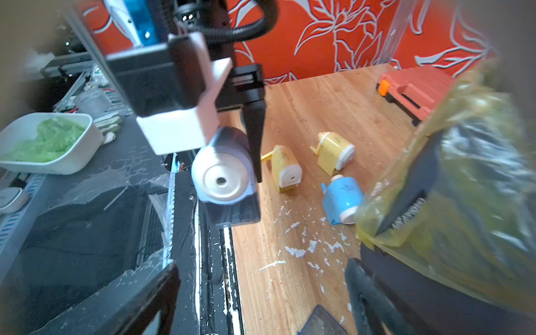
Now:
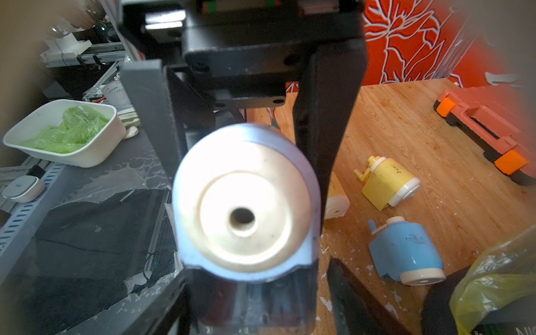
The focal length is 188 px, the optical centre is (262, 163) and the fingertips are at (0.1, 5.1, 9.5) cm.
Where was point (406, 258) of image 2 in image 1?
[341, 202]
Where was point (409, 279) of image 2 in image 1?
[344, 216]
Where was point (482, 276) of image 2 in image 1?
[375, 196]
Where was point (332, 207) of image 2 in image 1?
[288, 174]
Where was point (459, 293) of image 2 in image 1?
[362, 211]
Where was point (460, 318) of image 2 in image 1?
[362, 227]
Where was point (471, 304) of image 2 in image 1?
[369, 216]
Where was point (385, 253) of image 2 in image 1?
[330, 204]
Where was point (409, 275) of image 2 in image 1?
[344, 214]
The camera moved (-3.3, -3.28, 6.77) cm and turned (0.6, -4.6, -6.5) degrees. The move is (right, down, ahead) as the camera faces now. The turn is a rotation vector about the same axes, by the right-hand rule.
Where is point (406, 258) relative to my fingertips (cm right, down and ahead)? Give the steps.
Same point in image 1: (341, 202)
Lens distortion: small
With the camera's turn undone = (341, 202) rotated by (-0.6, 4.6, 6.5) degrees = (354, 215)
Disparity in x = 354 - 406 = -52 px
Pixels from centre = 354 - 262 = 92 px
Depth = (focal length * move right - pixels from centre * move ahead) / disparity = (188 * (-3.3) - 92 * 6.77) / (-52) = (-620.4 - 622.84) / (-52) = -1243.24 / (-52) = 23.9 cm
Right of the camera: about 18.4 cm
Down from the camera: about 11.2 cm
Offset = (right, down, depth) - fingertips = (18.4, 11.2, 23.9) - (0.1, 5.1, 9.5) = (18.3, 6.1, 14.4) cm
Is that point where the fingertips would close? no
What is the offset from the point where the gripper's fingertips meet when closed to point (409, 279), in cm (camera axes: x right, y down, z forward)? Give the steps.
Same point in image 1: (344, 216)
Lens distortion: small
With the camera's turn undone = (344, 216) rotated by (-0.6, 4.6, 6.5) degrees = (356, 230)
Disparity in x = 356 - 409 = -53 px
Pixels from centre = 356 - 262 = 94 px
Depth = (focal length * move right - pixels from centre * move ahead) / disparity = (188 * (-3.3) - 94 * 6.77) / (-53) = (-620.4 - 636.38) / (-53) = -1256.78 / (-53) = 23.7 cm
Right of the camera: about 18.7 cm
Down from the camera: about 13.6 cm
Offset = (right, down, depth) - fingertips = (18.7, 13.6, 23.7) - (0.1, 5.1, 9.5) = (18.6, 8.5, 14.2) cm
Is that point where the fingertips would close? no
